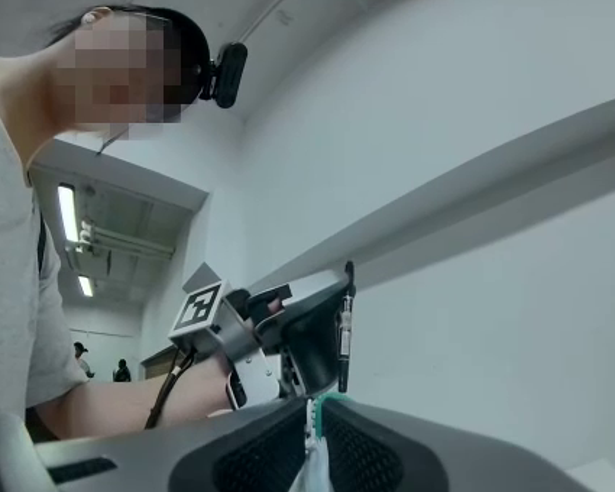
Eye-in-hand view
In this image, the depth of the spot at pixel <148, 232> is roughly 2875 millimetres.
Seen from the camera, the spot at pixel <514, 342> lies at a depth of 370 millimetres.
In camera coordinates, the spot at pixel <444, 240> has a depth of 590 millimetres.
Measured from the camera, the closer of the spot at pixel <507, 372> and the spot at pixel <120, 275> is the spot at pixel <507, 372>.
